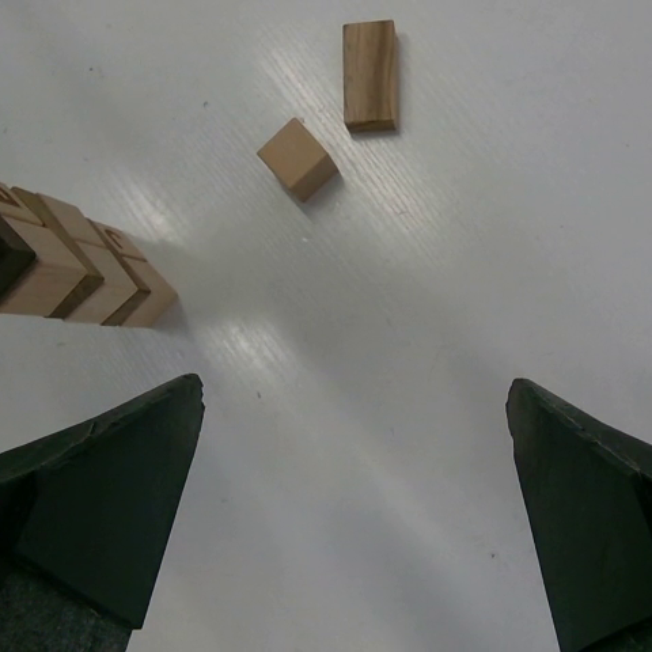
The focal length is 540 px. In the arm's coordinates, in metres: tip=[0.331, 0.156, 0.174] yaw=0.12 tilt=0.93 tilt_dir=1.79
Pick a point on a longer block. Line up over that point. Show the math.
Longer block: at (368, 41)
Going straight down, the gripper lands at: (405, 368)
Gap right in the picture ≈ -0.019 m
Gap up in the picture ≈ 0.189 m
Picture right, in the arm's axes = (cos(yaw), sin(yaw)) = (cos(0.12), sin(0.12)) = (0.993, 0.120)
Picture up, in the arm's axes = (-sin(yaw), cos(yaw)) = (-0.120, 0.993)
Move = gap right × picture right + gap up × picture up = -0.019 × (0.993, 0.120) + 0.189 × (-0.120, 0.993) = (-0.042, 0.185) m
Target = tip + move = (0.331, 0.156) + (-0.042, 0.185) = (0.289, 0.341) m
Length of the move = √((-0.042)² + 0.185²) = 0.190 m
Lined up to begin with (within 0.02 m)? 0.190 ≥ 0.02, so no
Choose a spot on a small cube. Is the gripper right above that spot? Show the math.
Small cube: at (299, 162)
Going straight down, the gripper lands at: (405, 368)
Gap right in the picture ≈ -0.055 m
Gap up in the picture ≈ 0.114 m
Picture right, in the arm's axes = (cos(yaw), sin(yaw)) = (cos(0.12), sin(0.12)) = (0.993, 0.120)
Picture up, in the arm's axes = (-sin(yaw), cos(yaw)) = (-0.120, 0.993)
Move = gap right × picture right + gap up × picture up = -0.055 × (0.993, 0.120) + 0.114 × (-0.120, 0.993) = (-0.068, 0.107) m
Target = tip + move = (0.331, 0.156) + (-0.068, 0.107) = (0.263, 0.263) m
Length of the move = √((-0.068)² + 0.107²) = 0.127 m
Lined up (within 0.02 m)? 0.127 ≥ 0.02, so no
